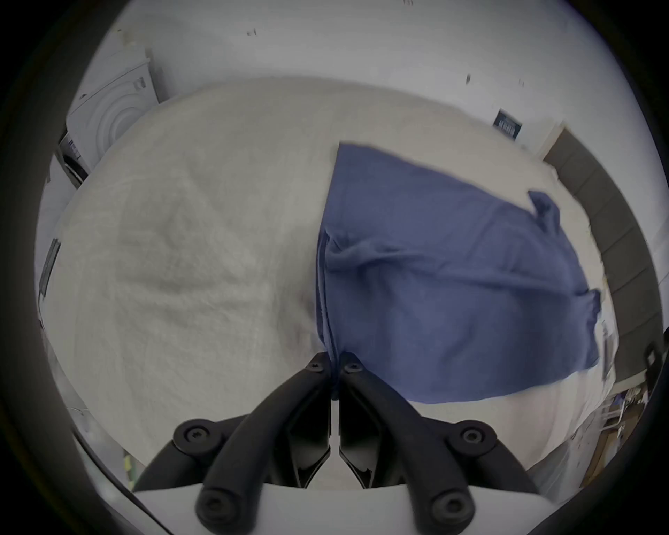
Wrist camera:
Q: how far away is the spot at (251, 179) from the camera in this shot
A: about 8.6 in
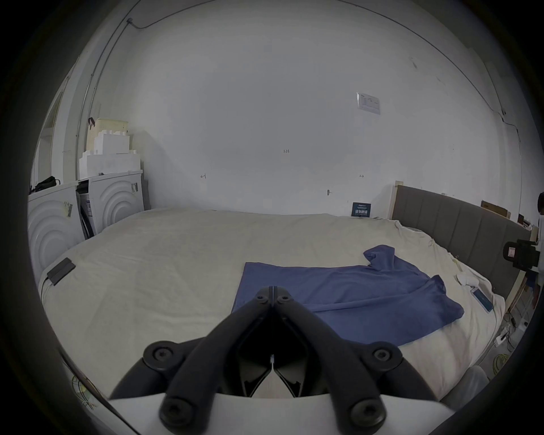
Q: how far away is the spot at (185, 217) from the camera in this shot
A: about 36.5 in
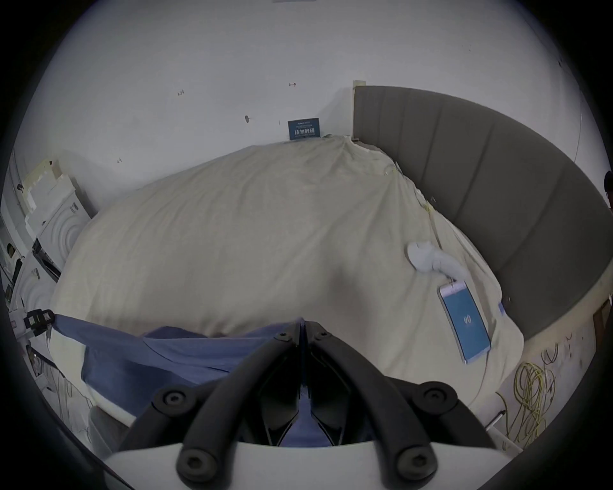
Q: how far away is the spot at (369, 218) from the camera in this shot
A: about 15.2 in
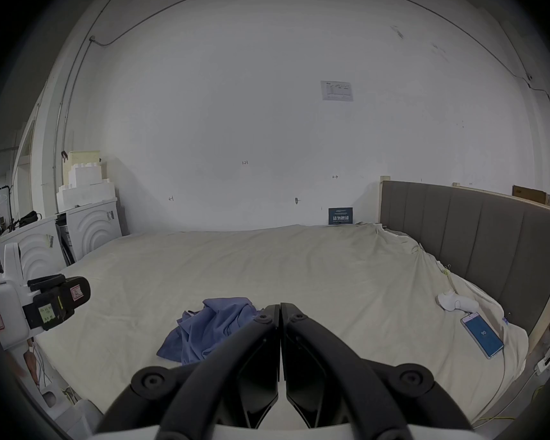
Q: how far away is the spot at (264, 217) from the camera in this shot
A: about 50.2 in
